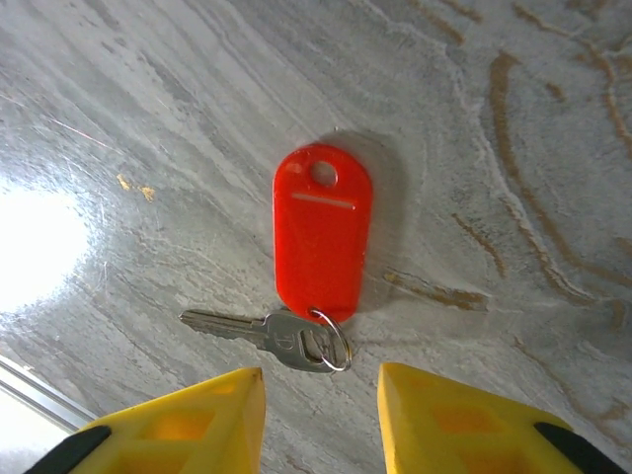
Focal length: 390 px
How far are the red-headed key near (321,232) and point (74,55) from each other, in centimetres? 6.9 centimetres.
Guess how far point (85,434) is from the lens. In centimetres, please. 6.3 centimetres.
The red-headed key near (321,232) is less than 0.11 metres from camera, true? Yes.
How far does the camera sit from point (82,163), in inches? 4.1 inches.
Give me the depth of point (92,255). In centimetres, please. 12.7 centimetres.
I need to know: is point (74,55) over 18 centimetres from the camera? No.
